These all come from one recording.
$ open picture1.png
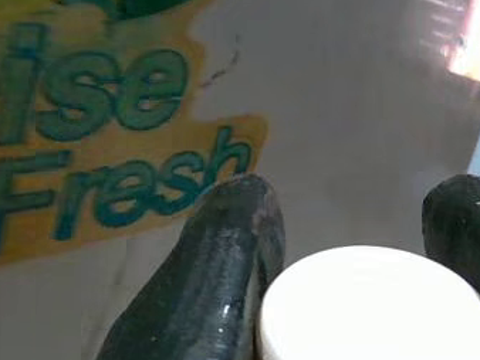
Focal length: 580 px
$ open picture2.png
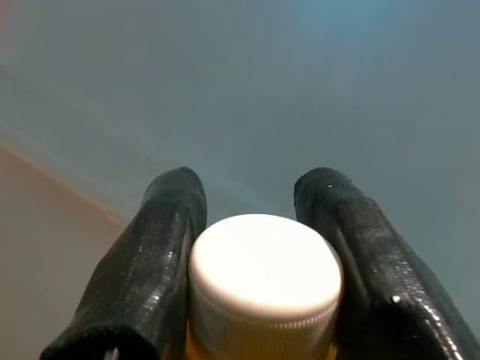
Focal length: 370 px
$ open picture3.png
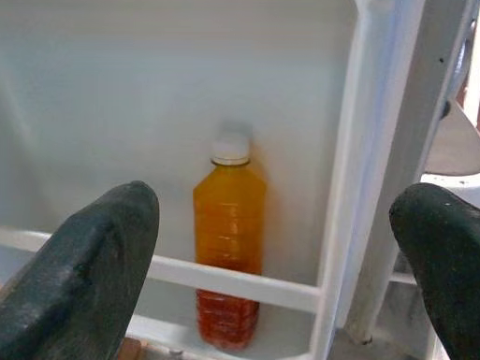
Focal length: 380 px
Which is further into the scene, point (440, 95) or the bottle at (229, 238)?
The bottle at (229, 238)
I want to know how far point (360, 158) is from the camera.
Roughly 22.2 cm
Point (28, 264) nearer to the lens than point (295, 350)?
Yes
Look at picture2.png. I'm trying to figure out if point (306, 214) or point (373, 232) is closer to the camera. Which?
Point (373, 232)
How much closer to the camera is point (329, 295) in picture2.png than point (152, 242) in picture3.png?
3.6 cm
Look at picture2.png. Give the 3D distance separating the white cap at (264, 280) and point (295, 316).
Roughly 0.7 cm
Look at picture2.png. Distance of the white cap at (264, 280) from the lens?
Roughly 6.3 cm
